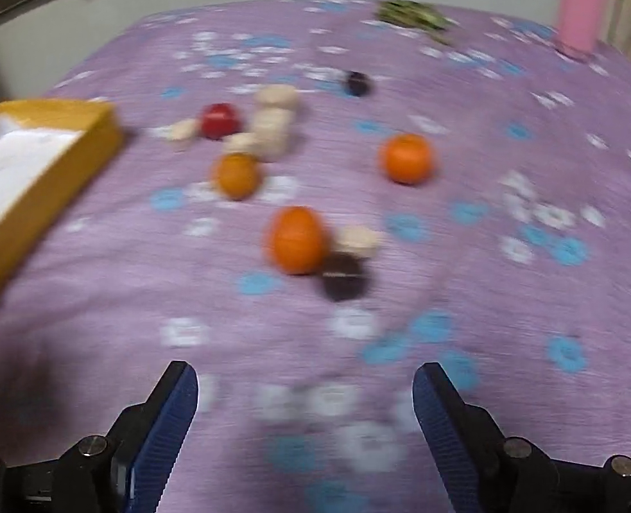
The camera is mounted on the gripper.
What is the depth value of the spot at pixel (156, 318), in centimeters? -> 20.0
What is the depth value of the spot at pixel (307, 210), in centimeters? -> 20.3
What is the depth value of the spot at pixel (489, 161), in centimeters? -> 26.9
